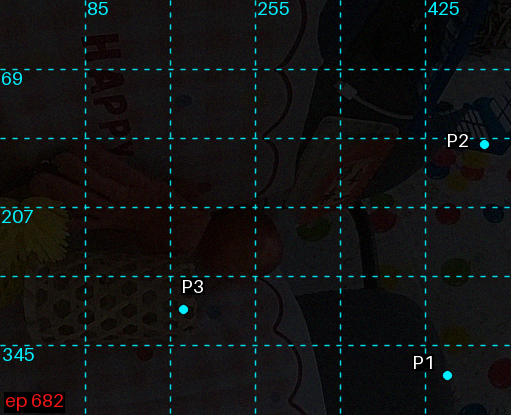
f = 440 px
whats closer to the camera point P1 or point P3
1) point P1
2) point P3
2)
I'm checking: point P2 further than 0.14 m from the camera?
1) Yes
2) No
1)
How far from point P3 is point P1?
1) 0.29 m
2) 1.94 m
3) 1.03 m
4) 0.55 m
1)
